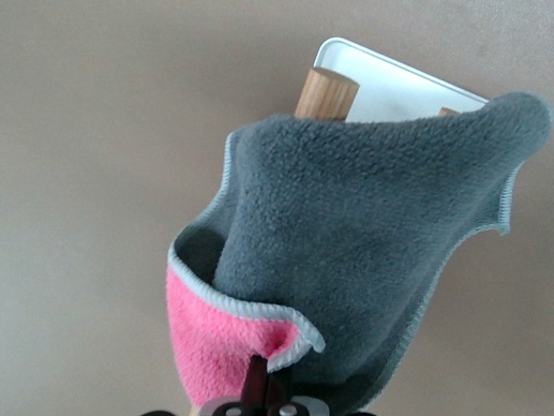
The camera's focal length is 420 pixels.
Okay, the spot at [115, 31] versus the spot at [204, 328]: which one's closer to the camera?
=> The spot at [204, 328] is nearer.
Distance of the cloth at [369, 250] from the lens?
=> The camera is 5.4 inches from the cloth at [369, 250].
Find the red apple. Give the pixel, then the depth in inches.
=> I don't see any red apple in this image.
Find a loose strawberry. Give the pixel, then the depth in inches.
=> This photo doesn't show any loose strawberry.
